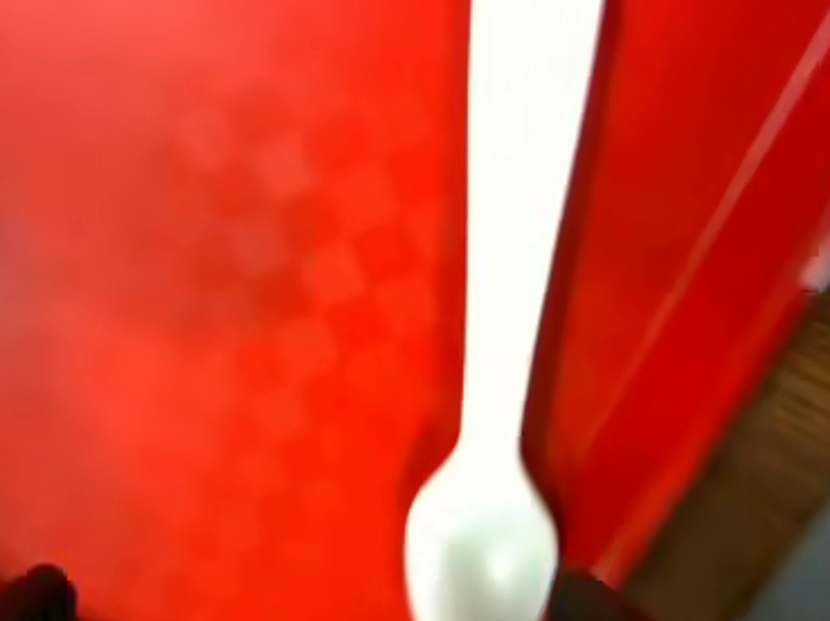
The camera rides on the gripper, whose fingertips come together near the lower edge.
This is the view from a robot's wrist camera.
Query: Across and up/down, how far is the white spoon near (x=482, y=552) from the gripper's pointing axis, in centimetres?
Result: It's 3.8 centimetres to the right and 3.9 centimetres down in the gripper's frame.
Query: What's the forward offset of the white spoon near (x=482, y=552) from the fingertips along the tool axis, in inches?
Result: Roughly 2.2 inches ahead of the tips.
